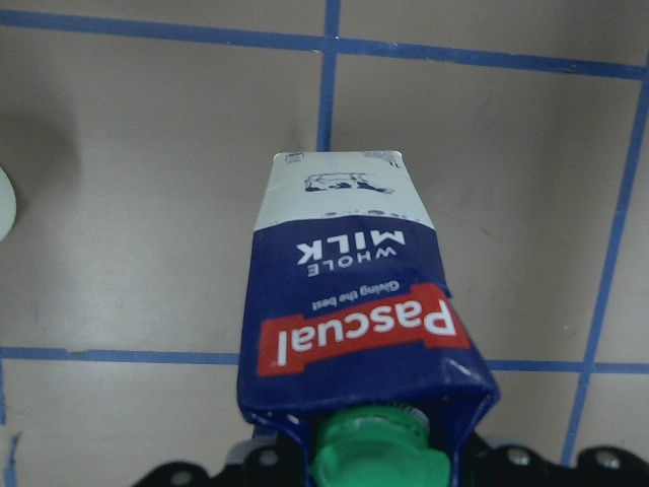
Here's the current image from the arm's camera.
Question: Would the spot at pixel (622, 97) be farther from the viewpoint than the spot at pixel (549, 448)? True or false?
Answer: false

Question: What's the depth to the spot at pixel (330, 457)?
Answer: 11.6 cm

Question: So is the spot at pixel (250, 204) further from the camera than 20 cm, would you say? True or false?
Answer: true

